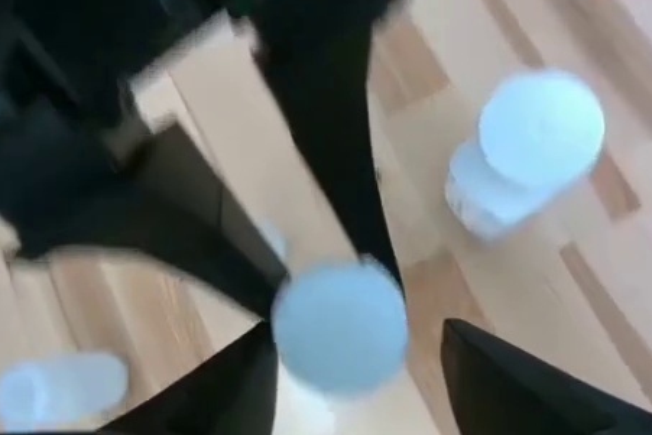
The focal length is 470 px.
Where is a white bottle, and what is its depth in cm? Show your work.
Position in the image: (55, 390)
Opposite edges: (55, 358), (66, 422)
Size in pixels = √((66 - 55)² + (422 - 358)²) = 65 px
Actual size ≈ 3.0 cm
Distance from the camera = focal length · actual size / size in pixels = 470 · 3.0 / 65 = 21.7 cm
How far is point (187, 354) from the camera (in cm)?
25.6
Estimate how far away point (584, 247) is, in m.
0.22
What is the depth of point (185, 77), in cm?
27.5
